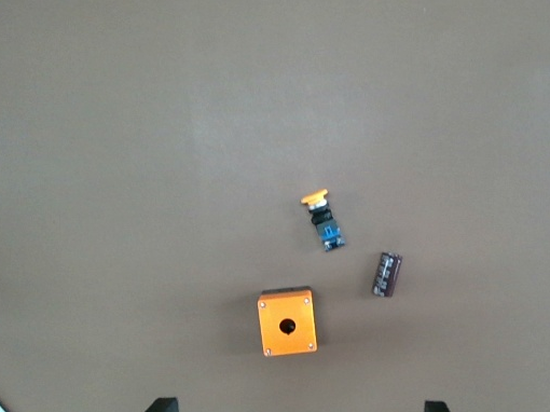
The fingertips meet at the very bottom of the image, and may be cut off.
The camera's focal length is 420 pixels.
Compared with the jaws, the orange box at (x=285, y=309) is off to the left.
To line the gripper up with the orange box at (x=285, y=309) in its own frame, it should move 5 centimetres to the left and 5 centimetres down.
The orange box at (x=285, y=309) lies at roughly 55 centimetres from the camera.
